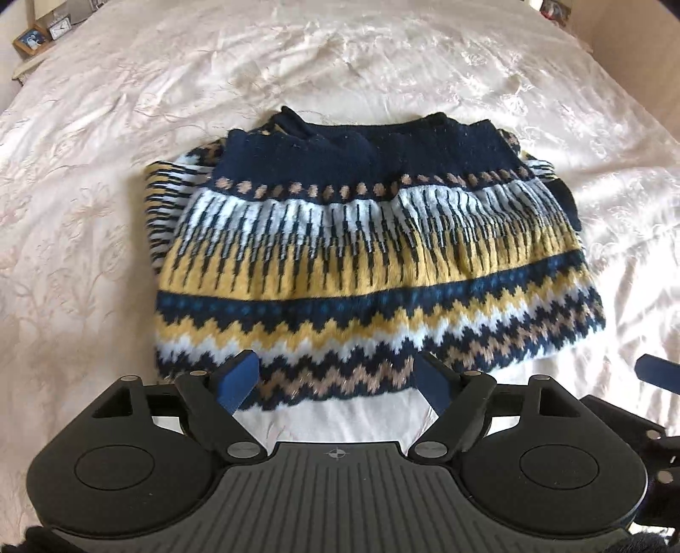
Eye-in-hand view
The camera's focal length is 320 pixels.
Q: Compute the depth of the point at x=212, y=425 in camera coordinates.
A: Approx. 2.7 inches
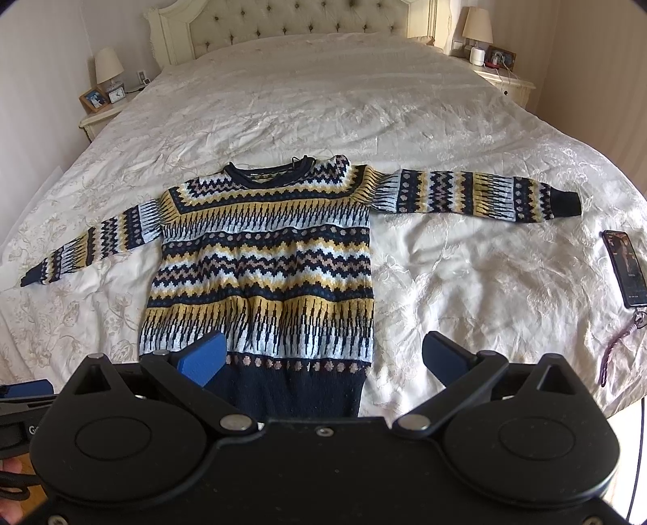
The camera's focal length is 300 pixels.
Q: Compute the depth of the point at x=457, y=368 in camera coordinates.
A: Approx. 3.8 inches
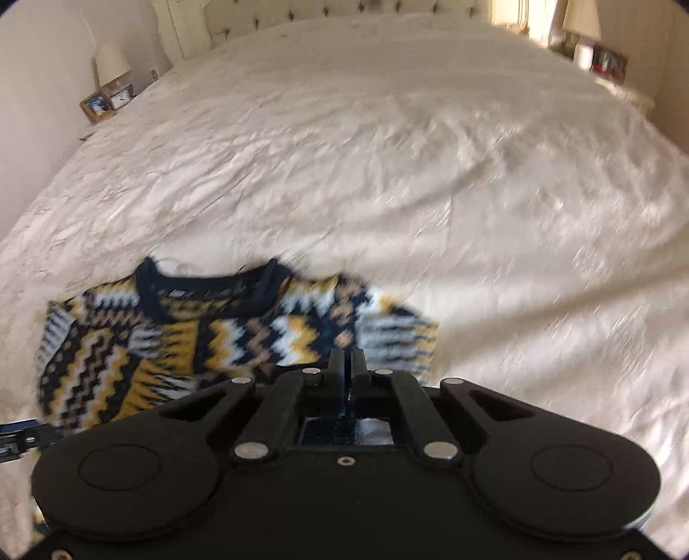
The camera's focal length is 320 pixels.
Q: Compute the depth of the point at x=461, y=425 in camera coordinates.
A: Approx. 2.8 inches
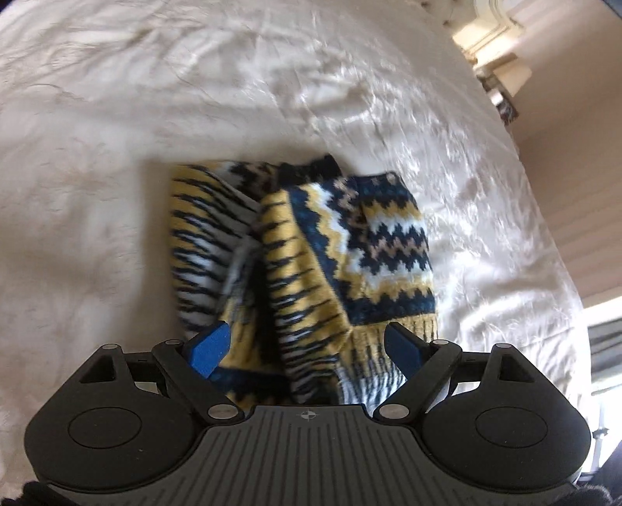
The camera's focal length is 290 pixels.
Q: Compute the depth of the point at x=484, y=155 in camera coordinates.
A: Approx. 27.9 inches
